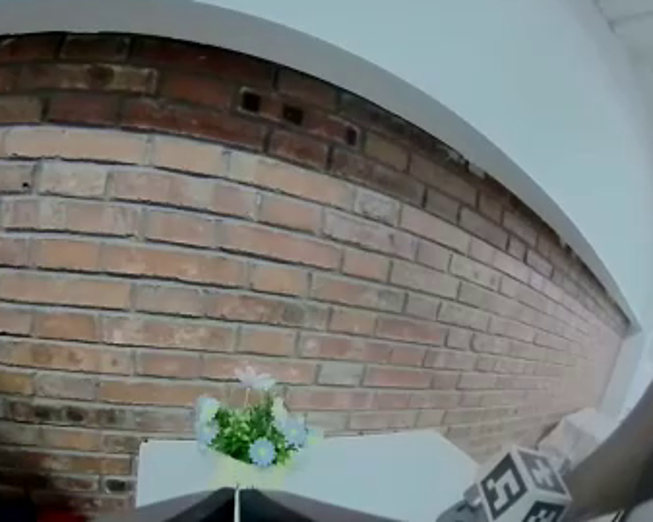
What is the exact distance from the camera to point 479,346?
86.5 cm

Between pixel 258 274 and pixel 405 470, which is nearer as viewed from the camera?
pixel 258 274

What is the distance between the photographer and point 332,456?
543 mm

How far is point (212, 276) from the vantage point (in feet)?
1.535

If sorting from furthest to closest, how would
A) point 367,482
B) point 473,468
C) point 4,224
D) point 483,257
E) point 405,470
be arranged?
point 483,257 > point 473,468 > point 405,470 > point 367,482 > point 4,224

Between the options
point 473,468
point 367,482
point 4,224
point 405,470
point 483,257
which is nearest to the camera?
point 4,224

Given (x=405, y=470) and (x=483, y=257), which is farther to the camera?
(x=483, y=257)

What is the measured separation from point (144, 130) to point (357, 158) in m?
0.383

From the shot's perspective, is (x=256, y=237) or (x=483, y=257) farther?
(x=483, y=257)

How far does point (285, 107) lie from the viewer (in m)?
0.524

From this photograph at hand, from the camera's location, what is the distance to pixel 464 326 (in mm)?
812

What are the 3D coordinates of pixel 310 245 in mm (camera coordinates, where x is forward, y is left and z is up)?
(559, 28, 29)

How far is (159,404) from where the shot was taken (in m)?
0.420

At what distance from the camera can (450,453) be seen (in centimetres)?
69.3

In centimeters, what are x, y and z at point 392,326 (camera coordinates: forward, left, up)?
(67.6, -15.2, -14.3)

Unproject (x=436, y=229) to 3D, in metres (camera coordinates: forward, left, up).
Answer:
(0.722, -0.255, 0.076)

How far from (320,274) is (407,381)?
38.2 cm

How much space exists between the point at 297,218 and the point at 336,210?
8.1 cm

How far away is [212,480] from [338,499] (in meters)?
0.227

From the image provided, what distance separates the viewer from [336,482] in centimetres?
45.9

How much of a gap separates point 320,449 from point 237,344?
1.026ft

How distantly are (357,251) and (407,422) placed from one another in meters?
0.498

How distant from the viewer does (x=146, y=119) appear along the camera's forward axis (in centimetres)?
40.8
